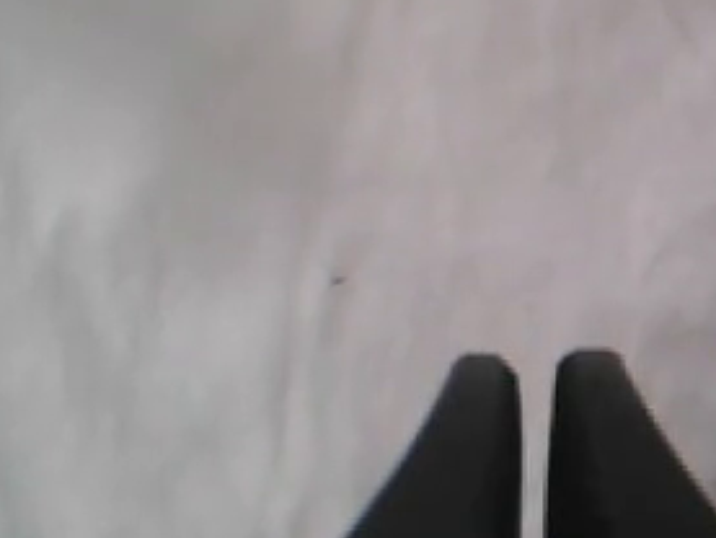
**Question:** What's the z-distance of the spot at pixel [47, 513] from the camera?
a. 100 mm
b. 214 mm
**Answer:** b.

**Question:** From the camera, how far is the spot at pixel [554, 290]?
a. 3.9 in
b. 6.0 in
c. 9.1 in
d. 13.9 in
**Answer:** b.

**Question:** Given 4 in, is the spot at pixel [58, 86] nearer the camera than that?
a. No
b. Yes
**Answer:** a.

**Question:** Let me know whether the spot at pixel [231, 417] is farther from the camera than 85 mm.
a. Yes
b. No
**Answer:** a.

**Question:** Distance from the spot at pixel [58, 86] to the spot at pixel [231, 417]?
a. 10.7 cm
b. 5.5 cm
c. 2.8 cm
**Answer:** b.

